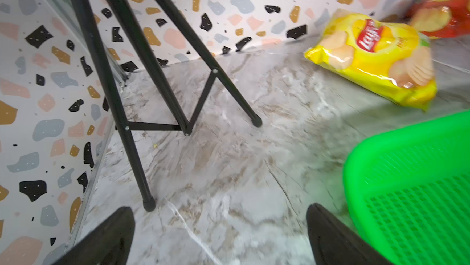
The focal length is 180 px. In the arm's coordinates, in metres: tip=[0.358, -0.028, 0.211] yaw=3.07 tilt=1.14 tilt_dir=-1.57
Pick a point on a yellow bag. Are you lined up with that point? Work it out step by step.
Yellow bag: at (377, 54)
Where the gripper would land, going straight down: (243, 242)
Offset right in the image ≈ 0.255 m
Offset up in the image ≈ 0.243 m
Image right, in the arm's axes = (cos(yaw), sin(yaw)) = (cos(3.07), sin(3.07)) = (-0.997, 0.072)
Image up, in the arm's axes = (-sin(yaw), cos(yaw)) = (-0.072, -0.997)
Move = offset right * image right + offset up * image up = 0.255 * (-0.997, 0.072) + 0.243 * (-0.072, -0.997) = (-0.272, -0.224) m
Target = tip + move = (0.358, -0.028) + (-0.272, -0.224) = (0.086, -0.252) m
Length of the move = sqrt((-0.272)^2 + (-0.224)^2) = 0.352 m
Lined up (within 0.02 m)? 0.352 >= 0.02, so no
